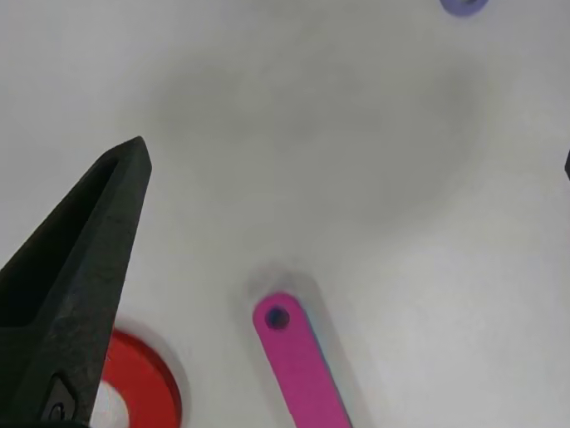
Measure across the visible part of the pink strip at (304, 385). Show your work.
Actual size ~ 2.1 cm
Edge pixels: (283, 394), (329, 375)
Size in pixels = sqrt((329 - 283)**2 + (394 - 375)**2) = 50 px
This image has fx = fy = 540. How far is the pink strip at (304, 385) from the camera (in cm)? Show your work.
Depth = focal length * actual size / size in pixels = 540 * 2.1 / 50 = 22.7 cm
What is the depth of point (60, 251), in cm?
8.7
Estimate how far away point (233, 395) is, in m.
0.23
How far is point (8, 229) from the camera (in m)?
0.22
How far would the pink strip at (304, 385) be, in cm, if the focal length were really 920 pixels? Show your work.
Depth = focal length * actual size / size in pixels = 920 * 2.1 / 50 = 38.6 cm
